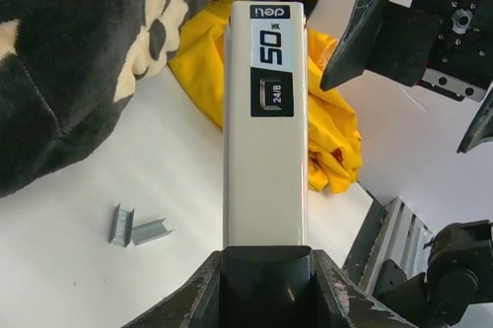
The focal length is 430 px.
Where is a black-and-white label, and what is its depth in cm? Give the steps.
Position in the image: (273, 103)
Endpoints: (251, 61), (293, 60)
Size in the image = √((293 - 251)² + (61 - 60)²) = 42 px
True size ≈ 1.3 cm
Distance from the camera = focal length · true size / size in the image = 430 · 1.3 / 42 = 13.3 cm
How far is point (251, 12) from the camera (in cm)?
13.6
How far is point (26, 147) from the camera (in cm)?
21.7
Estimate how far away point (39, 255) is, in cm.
27.9
